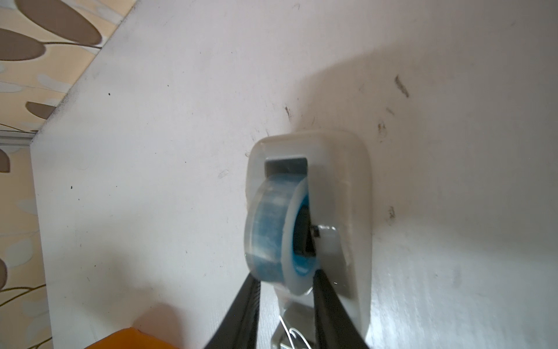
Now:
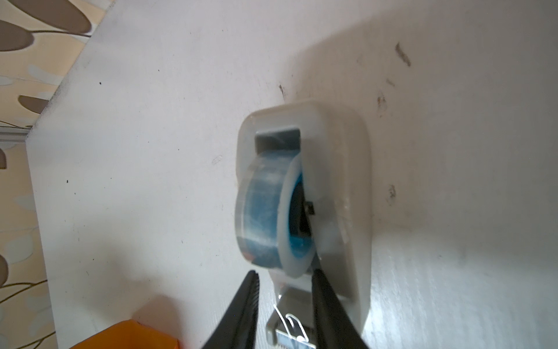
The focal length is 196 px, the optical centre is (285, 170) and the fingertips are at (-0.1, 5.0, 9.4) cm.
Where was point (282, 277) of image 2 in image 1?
[286, 293]
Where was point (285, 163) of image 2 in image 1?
[291, 187]
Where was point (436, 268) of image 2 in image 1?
[432, 287]
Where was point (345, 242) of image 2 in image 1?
[347, 264]
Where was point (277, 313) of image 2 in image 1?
[281, 325]
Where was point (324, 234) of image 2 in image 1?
[328, 255]
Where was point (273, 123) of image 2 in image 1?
[282, 151]
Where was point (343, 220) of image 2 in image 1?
[347, 244]
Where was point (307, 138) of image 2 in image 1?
[313, 166]
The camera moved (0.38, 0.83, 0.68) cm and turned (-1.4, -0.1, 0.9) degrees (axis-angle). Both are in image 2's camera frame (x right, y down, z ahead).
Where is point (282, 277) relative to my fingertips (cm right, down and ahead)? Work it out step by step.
Same point in image 1: (286, 293)
Lens distortion: small
Without the rotation = (286, 293) rotated by (1.4, 0.1, -0.9) degrees = (288, 286)
Disparity in y = 286 − 277 = 9 px, too small to triangulate
Depth ≈ 10.9 cm
Right of the camera ≈ -0.1 cm
Down from the camera ≈ 5.6 cm
Offset = (right, down, depth) − fingertips = (-0.1, 5.6, 10.9) − (-0.1, 5.0, 9.4) = (0.0, 0.6, 1.5) cm
Between the fingers? maybe
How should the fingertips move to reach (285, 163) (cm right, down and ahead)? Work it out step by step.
Same point in image 1: (291, 187)
Lens distortion: small
Without the rotation = (291, 187) rotated by (1.4, 0.1, -0.9) degrees = (292, 182)
Disparity in y = 182 − 163 = 19 px
Pixels from centre = 182 − 170 = 12 px
Depth = (focal length × move down − pixels from centre × move ahead) ÷ disparity = (196 × 0.83 − 12 × 0.68) ÷ 19 = (162.68 − 8.16) ÷ 19 = 154.52 ÷ 19 = 8.1 cm
Right of the camera = (x − centre x) × depth ÷ focal length = (285 − 285) × 8.1 ÷ 196 = 0.0 cm
Down from the camera = (y − centre y) × depth ÷ focal length = (163 − 170) × 8.1 ÷ 196 = -0.3 cm
Offset = (right, down, depth) − fingertips = (0.0, -0.3, 8.1) − (-0.1, 5.0, 9.4) = (0.1, -5.3, -1.3) cm
Between the fingers? no
